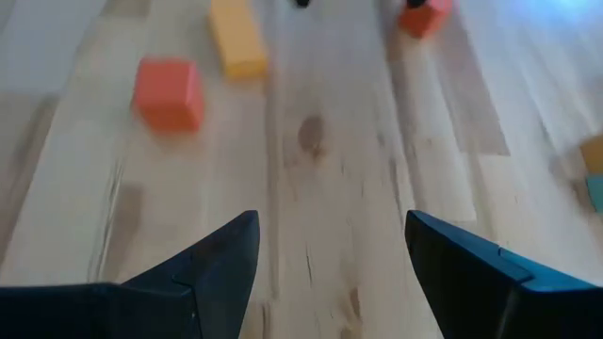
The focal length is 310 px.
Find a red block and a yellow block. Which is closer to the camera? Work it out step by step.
Red block: pixel (168, 93), depth ~ 16.3 cm
Yellow block: pixel (237, 39), depth ~ 20.7 cm
Compare the depths: 16.3 < 20.7
Closer: red block
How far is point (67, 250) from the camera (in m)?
0.15
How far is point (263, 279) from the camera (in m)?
0.16
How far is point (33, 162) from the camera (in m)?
0.17
